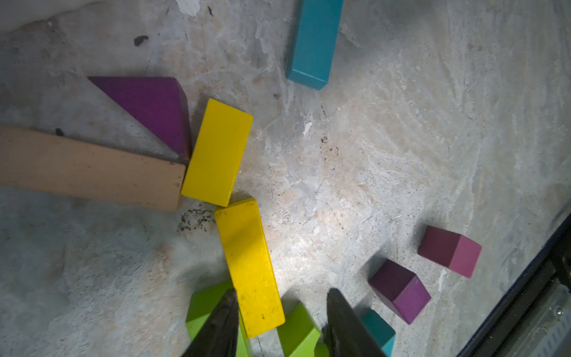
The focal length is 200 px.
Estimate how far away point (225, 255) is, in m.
0.136
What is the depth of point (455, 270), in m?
0.172
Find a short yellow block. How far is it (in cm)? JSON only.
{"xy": [216, 150], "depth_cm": 13.0}
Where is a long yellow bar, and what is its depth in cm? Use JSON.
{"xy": [250, 265], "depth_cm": 14.0}
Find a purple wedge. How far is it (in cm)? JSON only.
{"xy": [150, 104], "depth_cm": 10.6}
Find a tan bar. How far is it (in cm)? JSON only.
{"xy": [89, 167], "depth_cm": 11.4}
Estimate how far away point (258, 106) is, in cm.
15.0
